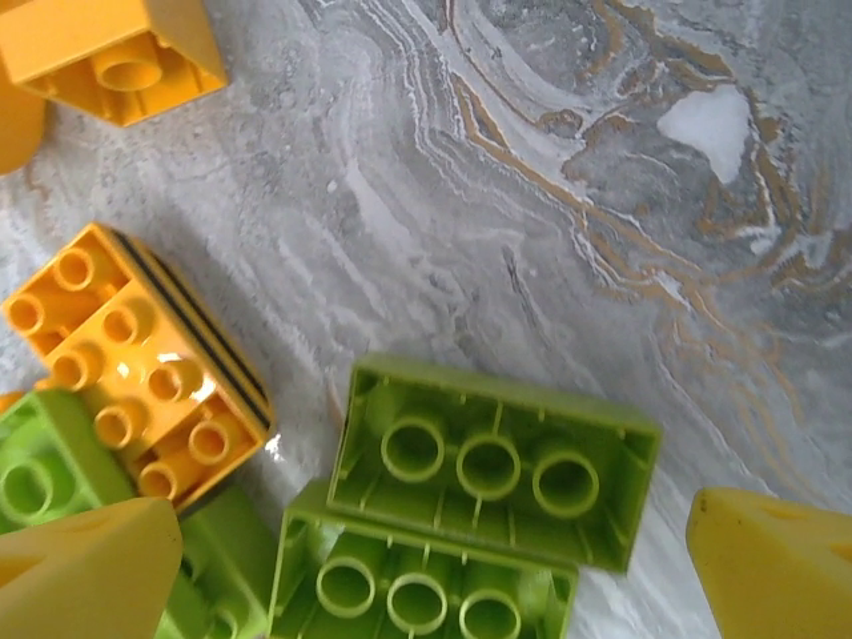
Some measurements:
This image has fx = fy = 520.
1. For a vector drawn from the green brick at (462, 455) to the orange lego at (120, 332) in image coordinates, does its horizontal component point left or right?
left
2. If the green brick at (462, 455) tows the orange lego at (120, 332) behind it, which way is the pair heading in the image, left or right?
right
